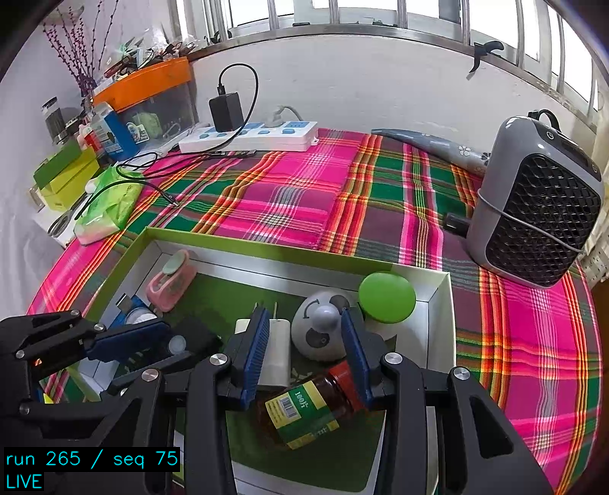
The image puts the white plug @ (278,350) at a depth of five inches.
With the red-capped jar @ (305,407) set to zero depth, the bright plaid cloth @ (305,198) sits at six inches.
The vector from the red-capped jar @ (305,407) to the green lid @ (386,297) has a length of three inches.
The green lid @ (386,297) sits five inches from the camera.
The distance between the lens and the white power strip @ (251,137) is twelve inches.
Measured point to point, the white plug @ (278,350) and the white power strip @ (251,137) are twelve inches apart.
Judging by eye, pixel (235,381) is three inches from the camera.
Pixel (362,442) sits four inches from the camera.
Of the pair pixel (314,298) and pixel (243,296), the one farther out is pixel (243,296).
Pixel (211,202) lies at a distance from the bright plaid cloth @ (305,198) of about four inches.
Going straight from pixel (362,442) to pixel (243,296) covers five inches.
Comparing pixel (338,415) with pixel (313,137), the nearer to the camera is pixel (338,415).
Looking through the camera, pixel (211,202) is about ten inches away.
